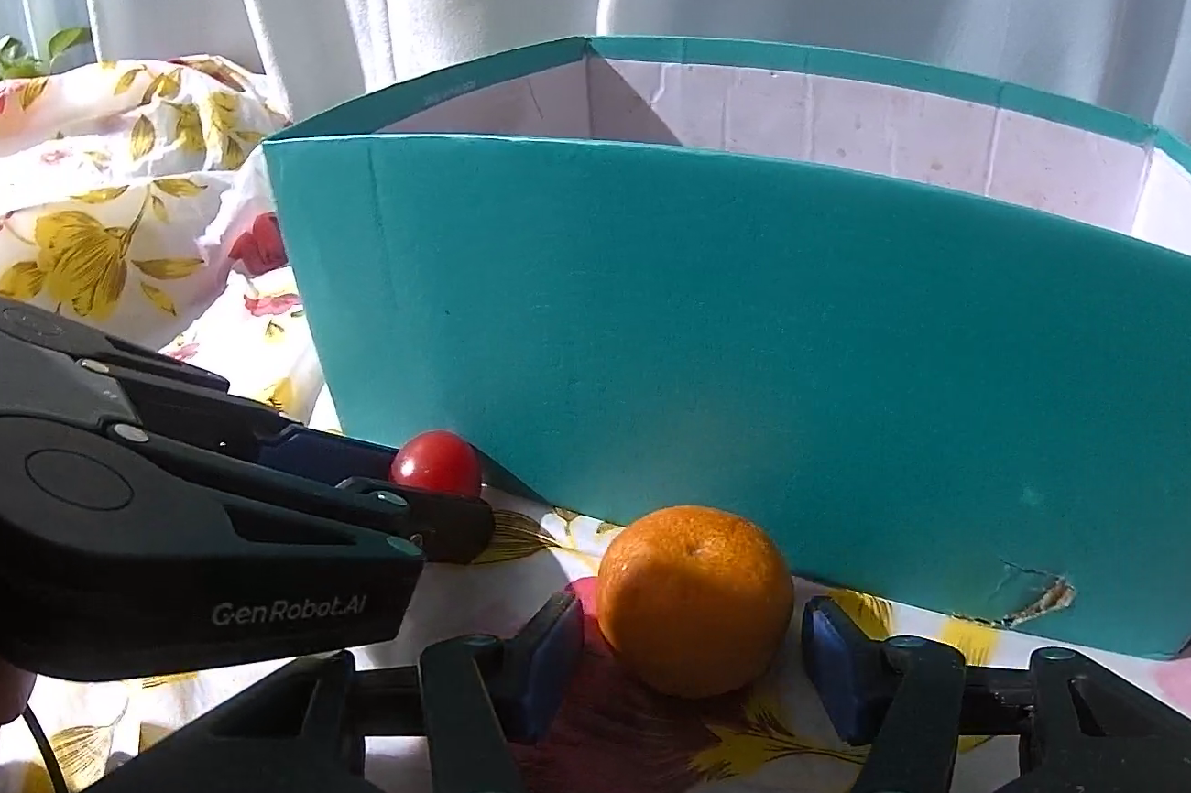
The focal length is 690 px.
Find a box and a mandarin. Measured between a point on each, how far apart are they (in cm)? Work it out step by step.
Box: at (1009, 363), depth ≈ 12.0 cm
Mandarin: at (693, 595), depth ≈ 12.2 cm
Gap in the image plane ≈ 7.4 cm
Depth gap = 12.2 − 12.0 = 0.2 cm
Total distance = √(gap in the image plane² + depth gap²) = √(7.4² + 0.2²) = 7.4 cm
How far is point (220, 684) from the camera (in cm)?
14.1
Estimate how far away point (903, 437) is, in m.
0.138
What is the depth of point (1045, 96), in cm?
24.3
